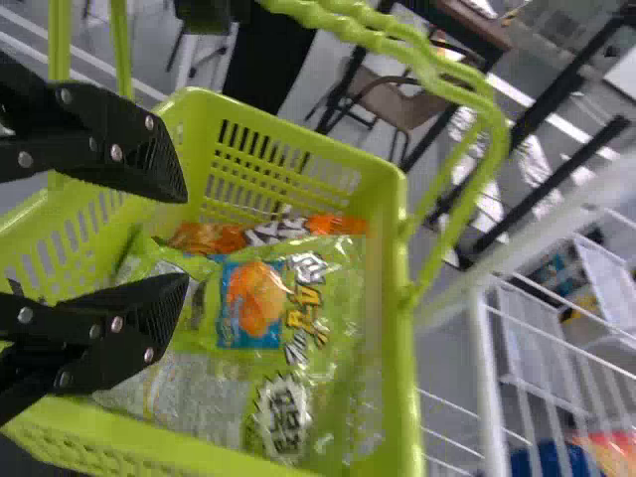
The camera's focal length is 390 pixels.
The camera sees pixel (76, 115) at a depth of one hundred twelve millimetres.
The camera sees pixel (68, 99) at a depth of one hundred nine millimetres.
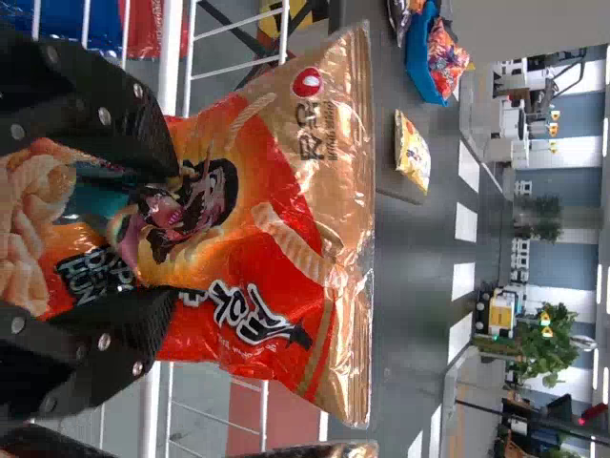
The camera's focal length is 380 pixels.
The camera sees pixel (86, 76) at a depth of one hundred twenty millimetres.
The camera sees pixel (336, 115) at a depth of one hundred forty-five millimetres.
